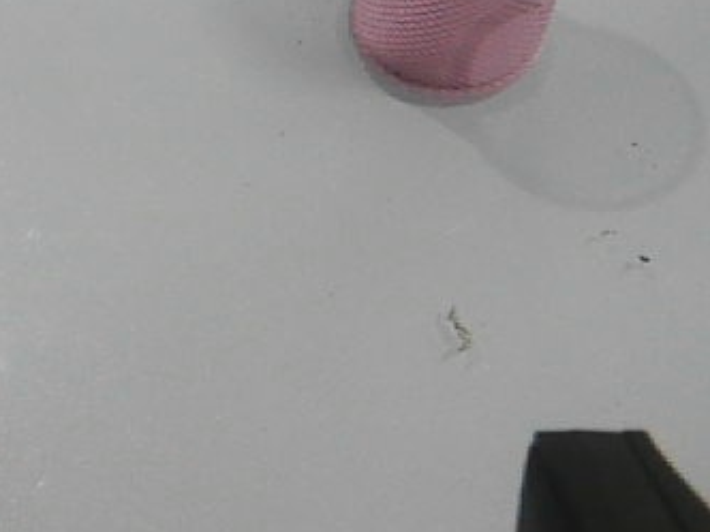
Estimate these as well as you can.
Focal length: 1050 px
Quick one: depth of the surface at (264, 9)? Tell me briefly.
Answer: Around 44.1 cm.
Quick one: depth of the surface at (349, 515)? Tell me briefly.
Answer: Around 33.6 cm.
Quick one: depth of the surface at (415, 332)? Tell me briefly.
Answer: Around 37.0 cm.
